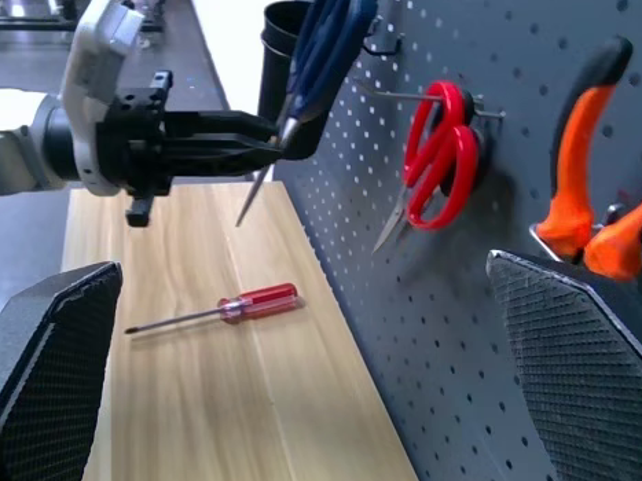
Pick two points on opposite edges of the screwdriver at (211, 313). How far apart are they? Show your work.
Real size: about 17.4 cm
Edge pixels: (128, 333), (297, 294)
Apparent size = sqrt((297 - 128)^2 + (333 - 294)^2) = 173 px
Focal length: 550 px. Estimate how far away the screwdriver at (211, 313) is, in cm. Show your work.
Depth = focal length * real size / apparent size = 550 * 17.4 / 173 = 55.3 cm
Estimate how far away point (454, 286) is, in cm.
37.7
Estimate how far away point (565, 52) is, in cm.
26.4
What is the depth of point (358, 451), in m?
0.432
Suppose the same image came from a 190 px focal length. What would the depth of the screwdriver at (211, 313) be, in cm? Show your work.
Depth = focal length * real size / apparent size = 190 * 17.4 / 173 = 19.1 cm
